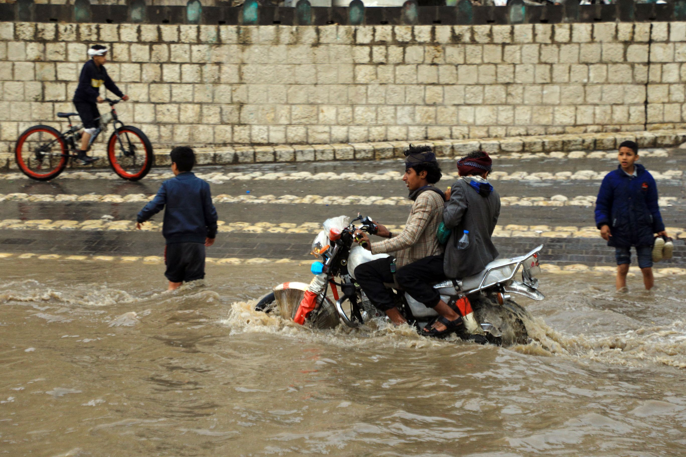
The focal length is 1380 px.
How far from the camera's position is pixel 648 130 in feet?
92.6

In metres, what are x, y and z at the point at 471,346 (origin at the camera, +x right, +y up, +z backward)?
(0.84, -0.77, -9.04)

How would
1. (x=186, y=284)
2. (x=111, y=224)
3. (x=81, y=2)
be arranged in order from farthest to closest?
(x=81, y=2) → (x=111, y=224) → (x=186, y=284)

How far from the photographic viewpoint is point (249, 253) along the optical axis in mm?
15492

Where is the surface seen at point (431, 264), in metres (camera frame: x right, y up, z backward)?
(0.59, -0.24, -9.12)

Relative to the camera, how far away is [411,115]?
28.5 metres

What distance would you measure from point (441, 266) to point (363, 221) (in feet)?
2.02

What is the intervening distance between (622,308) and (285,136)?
57.2 feet

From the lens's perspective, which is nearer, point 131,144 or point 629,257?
point 629,257

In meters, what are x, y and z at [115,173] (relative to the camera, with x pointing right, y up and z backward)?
(-4.03, 0.98, -24.44)

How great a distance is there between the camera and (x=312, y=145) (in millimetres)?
28453

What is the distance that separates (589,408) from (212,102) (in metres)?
21.4

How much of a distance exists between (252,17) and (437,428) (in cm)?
2176

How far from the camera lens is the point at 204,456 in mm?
6113

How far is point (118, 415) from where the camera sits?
701 centimetres

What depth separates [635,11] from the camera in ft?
91.4

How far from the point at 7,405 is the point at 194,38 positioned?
21.1 metres

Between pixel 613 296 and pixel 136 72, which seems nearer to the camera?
pixel 613 296

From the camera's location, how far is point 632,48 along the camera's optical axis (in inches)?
1094

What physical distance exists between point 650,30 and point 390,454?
2277cm

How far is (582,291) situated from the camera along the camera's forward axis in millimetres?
12547

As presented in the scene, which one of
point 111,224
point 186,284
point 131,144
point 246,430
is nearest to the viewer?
point 246,430
